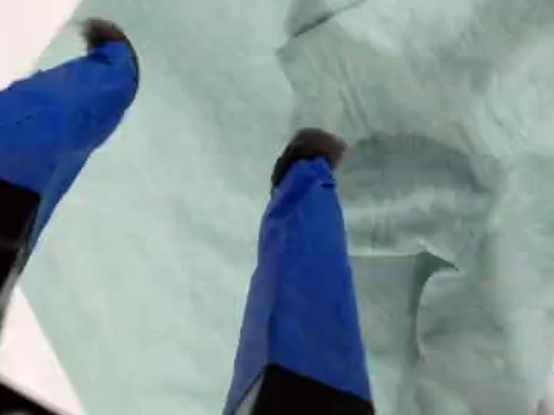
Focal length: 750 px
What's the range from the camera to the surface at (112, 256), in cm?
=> 35.3
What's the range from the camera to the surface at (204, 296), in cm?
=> 32.5
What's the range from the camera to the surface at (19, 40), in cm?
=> 35.9
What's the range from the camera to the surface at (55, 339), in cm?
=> 39.6
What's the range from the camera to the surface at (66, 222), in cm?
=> 36.4
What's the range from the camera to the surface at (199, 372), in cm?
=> 34.2
